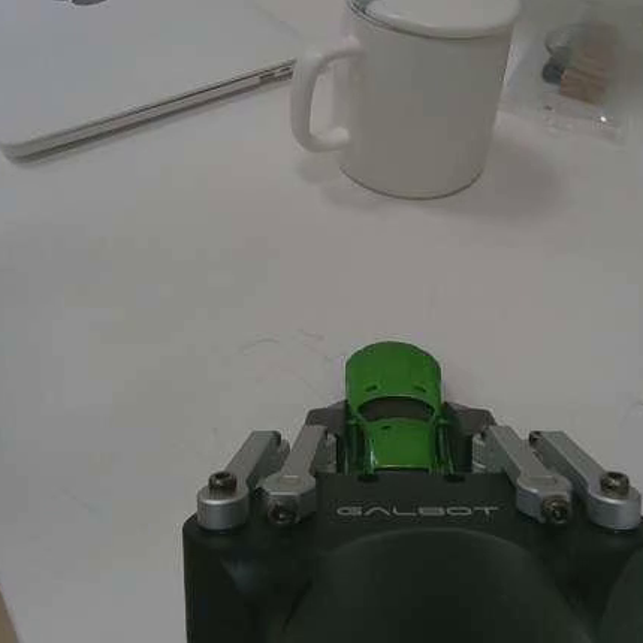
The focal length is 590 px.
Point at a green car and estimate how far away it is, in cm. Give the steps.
Pixel: (397, 426)
Edge pixels: (348, 408), (445, 406)
Apparent size = sqrt((445 - 348)^2 + (408 - 406)^2) = 97 px
True size: about 3.3 cm
Distance = focal length * true size / apparent size = 590 * 3.3 / 97 = 20.1 cm
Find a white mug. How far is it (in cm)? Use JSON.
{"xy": [420, 60], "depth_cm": 26.5}
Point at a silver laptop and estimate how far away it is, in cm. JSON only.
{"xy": [71, 33], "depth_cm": 38.9}
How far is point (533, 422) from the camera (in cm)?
23.5
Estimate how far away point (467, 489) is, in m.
0.132
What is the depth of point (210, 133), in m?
0.346
